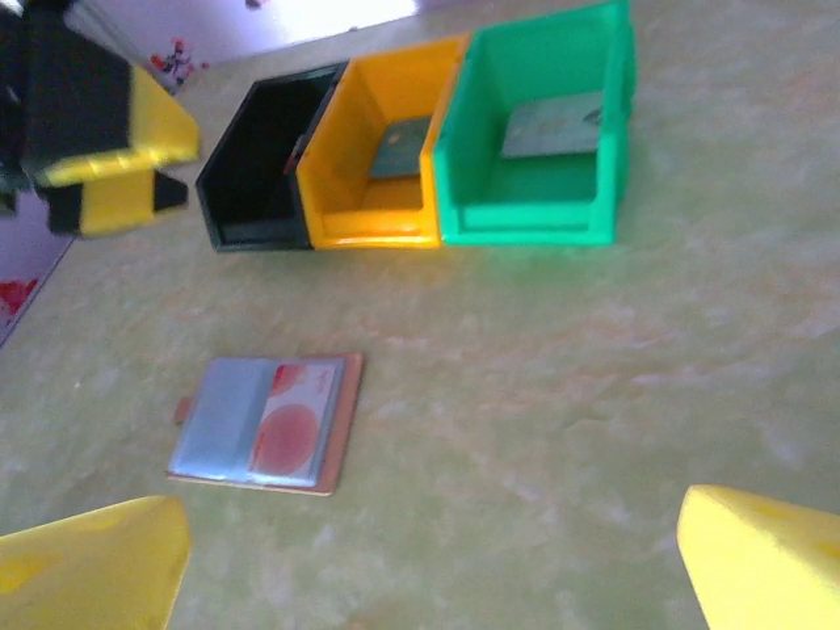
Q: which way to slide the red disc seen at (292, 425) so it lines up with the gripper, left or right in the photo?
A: Right.
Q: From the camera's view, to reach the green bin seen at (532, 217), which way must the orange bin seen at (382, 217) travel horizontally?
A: Right.
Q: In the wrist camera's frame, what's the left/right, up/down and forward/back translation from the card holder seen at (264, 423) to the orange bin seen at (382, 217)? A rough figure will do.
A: 0.09 metres right / 0.16 metres up / 0.01 metres forward.
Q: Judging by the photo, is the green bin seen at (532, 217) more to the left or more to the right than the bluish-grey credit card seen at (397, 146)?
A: Right.
